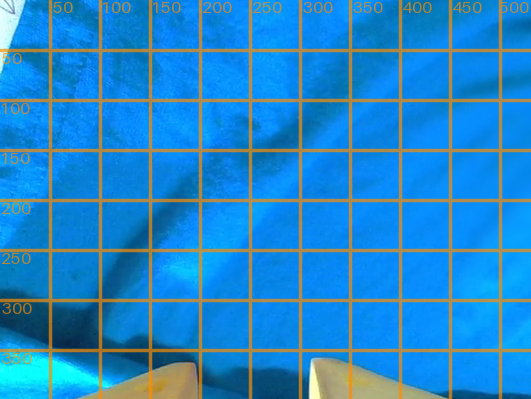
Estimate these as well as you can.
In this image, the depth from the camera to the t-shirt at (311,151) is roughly 18 centimetres.
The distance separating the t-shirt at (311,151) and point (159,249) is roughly 7 centimetres.
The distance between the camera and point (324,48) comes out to 18 centimetres.
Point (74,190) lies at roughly 14 centimetres from the camera.
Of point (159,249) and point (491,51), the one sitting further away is point (491,51).
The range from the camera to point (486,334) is 27 centimetres.
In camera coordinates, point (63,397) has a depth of 14 centimetres.
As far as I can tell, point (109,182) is 15 centimetres from the camera.
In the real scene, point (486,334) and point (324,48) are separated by 20 centimetres, point to point.
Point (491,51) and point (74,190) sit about 20 centimetres from each other.
